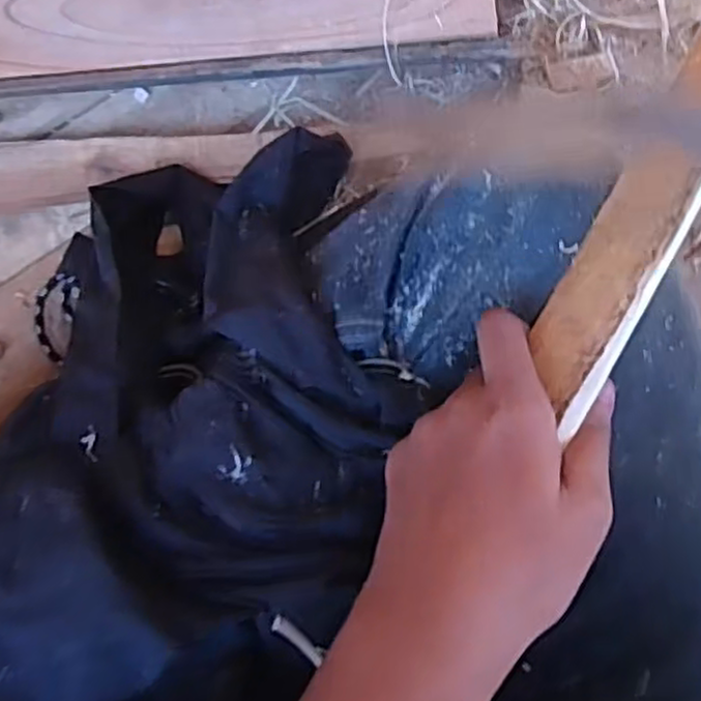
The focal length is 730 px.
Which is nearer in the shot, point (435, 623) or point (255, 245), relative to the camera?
point (435, 623)

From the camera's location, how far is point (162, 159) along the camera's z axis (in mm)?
518

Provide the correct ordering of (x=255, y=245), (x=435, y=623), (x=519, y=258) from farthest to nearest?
(x=255, y=245) → (x=519, y=258) → (x=435, y=623)

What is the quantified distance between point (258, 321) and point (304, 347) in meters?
0.030

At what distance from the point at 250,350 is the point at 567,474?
0.546ft

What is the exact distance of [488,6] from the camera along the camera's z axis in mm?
430

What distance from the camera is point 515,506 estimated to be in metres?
0.284

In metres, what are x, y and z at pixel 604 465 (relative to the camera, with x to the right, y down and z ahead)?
(0.103, 0.043, 0.299)

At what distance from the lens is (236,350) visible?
15.38 inches

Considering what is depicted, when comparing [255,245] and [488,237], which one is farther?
[255,245]

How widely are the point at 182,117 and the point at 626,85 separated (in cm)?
32.6

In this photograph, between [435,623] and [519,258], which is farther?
[519,258]

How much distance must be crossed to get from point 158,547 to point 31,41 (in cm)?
32.9

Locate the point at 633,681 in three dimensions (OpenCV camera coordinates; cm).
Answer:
(13.4, 14.5, 36.8)

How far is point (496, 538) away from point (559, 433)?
48 mm

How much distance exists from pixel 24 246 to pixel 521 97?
1.213 ft

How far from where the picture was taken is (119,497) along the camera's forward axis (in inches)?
15.34

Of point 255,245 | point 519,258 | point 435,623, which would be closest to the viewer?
point 435,623

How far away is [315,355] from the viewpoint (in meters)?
0.364

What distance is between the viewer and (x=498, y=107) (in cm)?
48.7

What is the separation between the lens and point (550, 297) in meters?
0.328

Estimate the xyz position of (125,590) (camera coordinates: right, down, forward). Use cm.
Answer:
(-9.1, 9.5, 37.7)

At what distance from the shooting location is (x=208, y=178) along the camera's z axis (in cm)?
51.6
